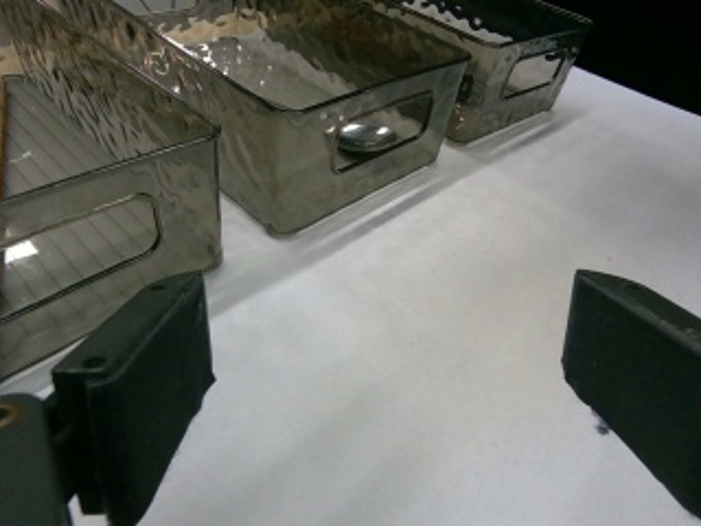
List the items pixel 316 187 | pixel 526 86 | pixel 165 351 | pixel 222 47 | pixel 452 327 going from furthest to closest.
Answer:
pixel 222 47 > pixel 526 86 > pixel 316 187 > pixel 452 327 > pixel 165 351

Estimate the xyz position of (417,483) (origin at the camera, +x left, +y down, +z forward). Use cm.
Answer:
(-2.5, 8.3, 17.8)

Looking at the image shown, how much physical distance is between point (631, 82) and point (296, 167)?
1.816 feet

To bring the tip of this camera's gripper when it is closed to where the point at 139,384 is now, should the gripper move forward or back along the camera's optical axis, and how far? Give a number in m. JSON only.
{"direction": "back", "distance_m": 0.044}

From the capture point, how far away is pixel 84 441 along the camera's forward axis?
66 millimetres

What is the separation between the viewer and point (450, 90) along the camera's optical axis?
0.973 feet

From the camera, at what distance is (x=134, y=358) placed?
6.9cm

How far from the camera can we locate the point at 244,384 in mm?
198

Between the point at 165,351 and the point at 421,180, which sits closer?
the point at 165,351

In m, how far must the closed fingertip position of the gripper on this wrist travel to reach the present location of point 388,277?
0.142

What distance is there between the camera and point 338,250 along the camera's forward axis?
0.264 m

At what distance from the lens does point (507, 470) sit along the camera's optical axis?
0.186m

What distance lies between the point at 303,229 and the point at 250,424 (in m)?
0.120

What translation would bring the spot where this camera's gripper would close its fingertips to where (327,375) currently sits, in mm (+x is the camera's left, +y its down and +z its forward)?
(20, 41, 93)

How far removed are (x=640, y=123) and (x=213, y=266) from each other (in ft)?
1.386

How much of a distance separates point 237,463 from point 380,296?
0.106m

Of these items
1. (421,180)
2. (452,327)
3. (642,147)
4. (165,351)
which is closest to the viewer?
(165,351)

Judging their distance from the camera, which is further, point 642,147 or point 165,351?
point 642,147

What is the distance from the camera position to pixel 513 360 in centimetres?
22.6

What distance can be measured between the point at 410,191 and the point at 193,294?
0.241 metres

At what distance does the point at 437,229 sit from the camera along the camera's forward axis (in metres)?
0.290

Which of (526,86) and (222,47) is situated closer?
(526,86)

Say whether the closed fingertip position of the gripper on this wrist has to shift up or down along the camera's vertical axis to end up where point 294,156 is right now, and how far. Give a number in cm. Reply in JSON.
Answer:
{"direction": "up", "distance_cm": 5.9}

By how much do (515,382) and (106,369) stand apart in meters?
0.192

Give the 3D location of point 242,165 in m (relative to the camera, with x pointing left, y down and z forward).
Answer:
(0.058, -0.052, 0.255)

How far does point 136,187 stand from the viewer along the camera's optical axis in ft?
0.582

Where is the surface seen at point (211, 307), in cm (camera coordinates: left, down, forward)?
(6.6, 2.1, 22.5)
